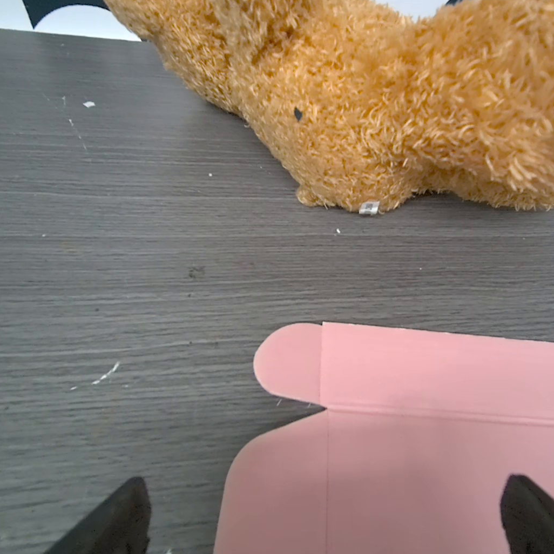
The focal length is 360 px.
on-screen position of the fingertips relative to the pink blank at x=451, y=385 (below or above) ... below
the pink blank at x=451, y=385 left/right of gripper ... right
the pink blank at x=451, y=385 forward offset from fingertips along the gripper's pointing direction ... 7 cm
